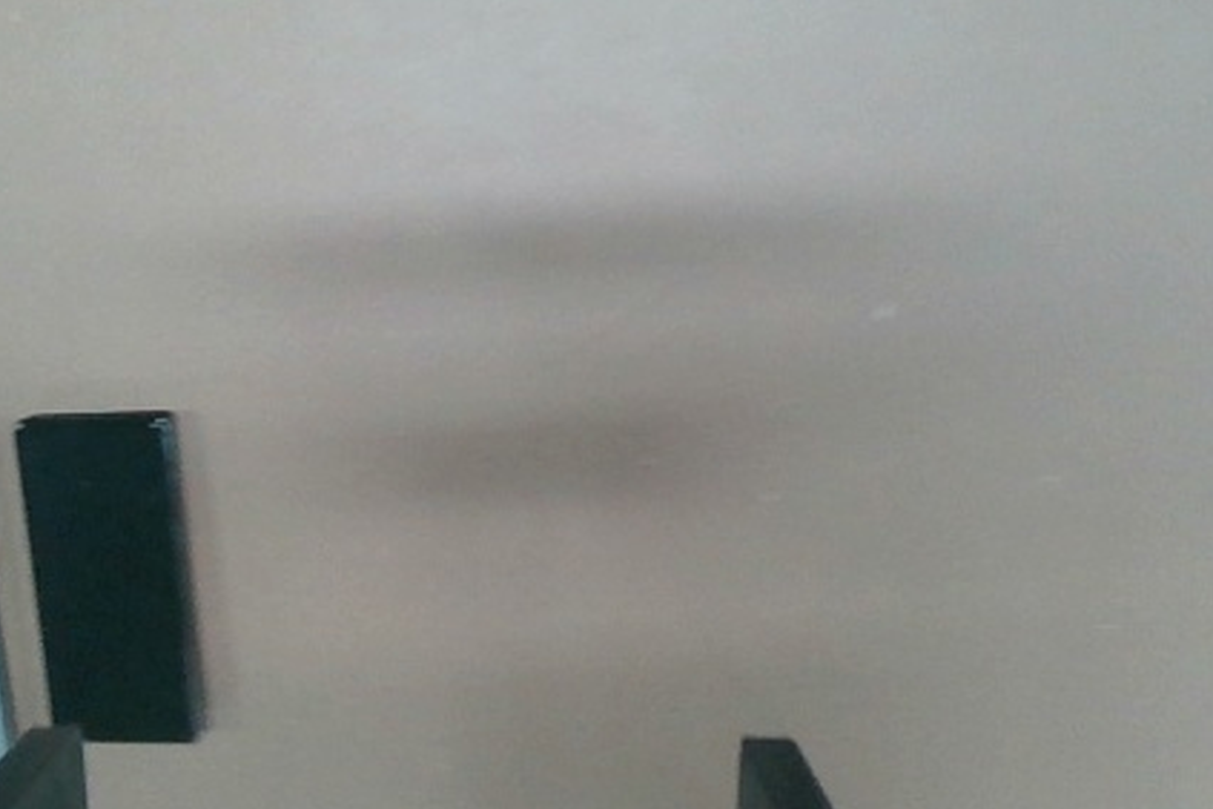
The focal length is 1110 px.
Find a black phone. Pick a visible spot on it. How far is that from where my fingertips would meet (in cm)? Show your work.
Where the fingertips would meet: pixel (424, 761), depth ≈ 16.4 cm
Black phone: pixel (98, 474), depth ≈ 49.8 cm
Forward = object depth - fingertip depth = 49.8 - 16.4 = 33.4 cm
Right of the fingertips ≈ -16.8 cm
Down from the fingertips ≈ -0.7 cm
Distance = sqrt(forward^2 + right^2 + down^2) = sqrt(33.4^2 + (-16.8)^2 + (-0.7)^2) = 37.4 cm
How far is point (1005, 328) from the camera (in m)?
0.464
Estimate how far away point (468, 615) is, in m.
0.507
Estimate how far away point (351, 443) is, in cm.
49.3
